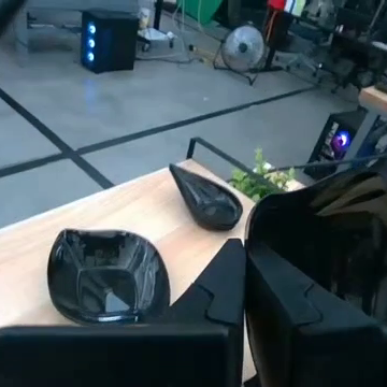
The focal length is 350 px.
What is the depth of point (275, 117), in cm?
331.3
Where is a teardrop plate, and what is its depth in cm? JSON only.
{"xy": [205, 198], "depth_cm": 36.3}
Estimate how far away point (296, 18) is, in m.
3.825
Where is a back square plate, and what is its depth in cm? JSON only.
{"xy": [106, 273], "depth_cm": 25.8}
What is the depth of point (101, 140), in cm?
231.8
